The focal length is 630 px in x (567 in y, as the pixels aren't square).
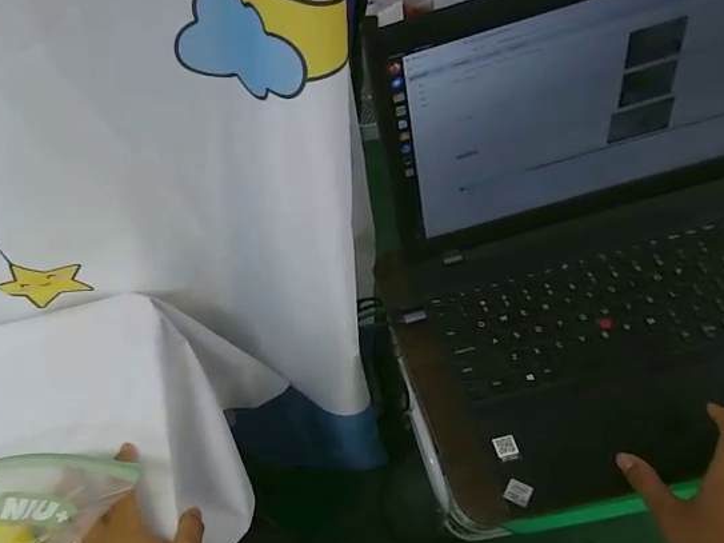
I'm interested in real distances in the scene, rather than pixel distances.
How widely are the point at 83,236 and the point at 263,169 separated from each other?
178mm

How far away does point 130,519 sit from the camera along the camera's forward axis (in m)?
0.44

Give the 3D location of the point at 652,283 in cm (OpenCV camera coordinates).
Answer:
(24.3, 1.2, 57.1)

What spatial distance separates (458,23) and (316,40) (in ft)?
0.43

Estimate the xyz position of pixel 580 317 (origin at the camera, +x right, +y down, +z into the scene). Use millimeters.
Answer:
(182, 45, 560)

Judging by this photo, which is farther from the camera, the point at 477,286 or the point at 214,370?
the point at 214,370

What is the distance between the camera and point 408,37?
1.428 ft

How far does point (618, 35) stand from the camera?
481mm

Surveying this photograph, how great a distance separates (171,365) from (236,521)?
16.5 centimetres

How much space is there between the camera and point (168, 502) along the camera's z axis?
463 mm

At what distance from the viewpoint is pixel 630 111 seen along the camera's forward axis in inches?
21.15

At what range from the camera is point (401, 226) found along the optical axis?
0.57 metres

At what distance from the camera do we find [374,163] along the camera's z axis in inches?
21.12

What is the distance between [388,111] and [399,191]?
87 millimetres

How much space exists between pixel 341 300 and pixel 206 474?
21.4cm

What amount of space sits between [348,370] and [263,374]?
0.12 meters

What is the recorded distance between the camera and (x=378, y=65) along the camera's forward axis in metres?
0.45

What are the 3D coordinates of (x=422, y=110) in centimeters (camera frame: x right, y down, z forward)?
(4.2, -13.1, 48.0)

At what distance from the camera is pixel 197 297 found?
25.71 inches
